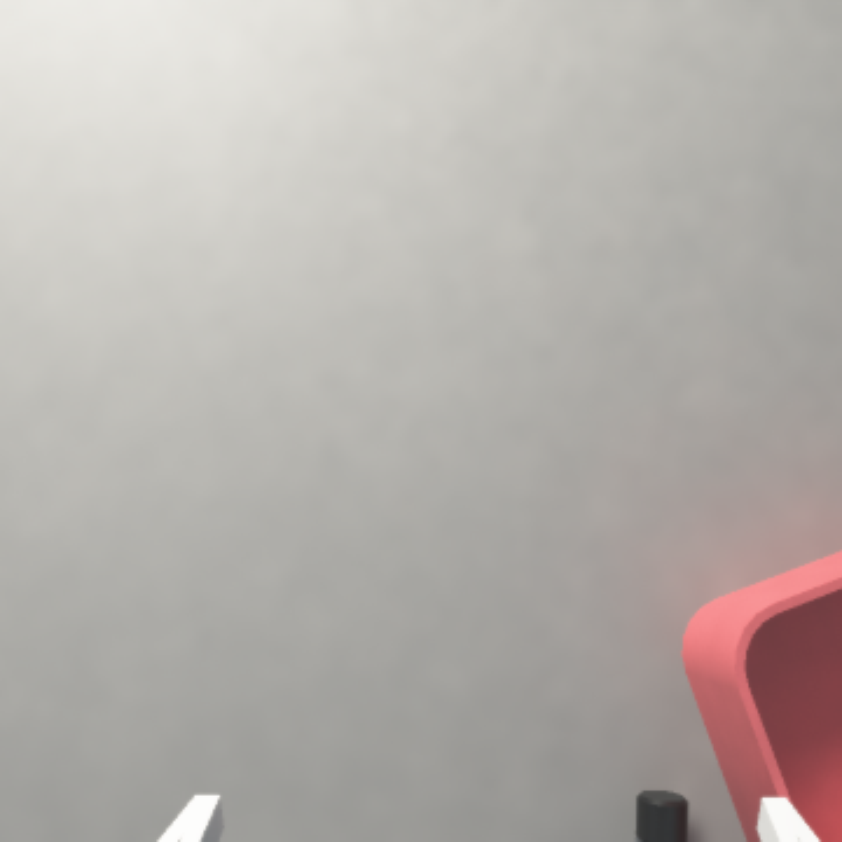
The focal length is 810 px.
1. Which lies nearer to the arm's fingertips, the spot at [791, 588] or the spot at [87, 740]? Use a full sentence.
Of the spot at [791, 588] and the spot at [87, 740], the one the claw is nearest to is the spot at [791, 588].
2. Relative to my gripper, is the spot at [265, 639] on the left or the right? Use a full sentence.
With the gripper as reference, the spot at [265, 639] sits to the left.
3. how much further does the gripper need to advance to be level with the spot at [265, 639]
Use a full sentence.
In the gripper's forward direction, the gap from the tips to the spot at [265, 639] measures 3.4 in.
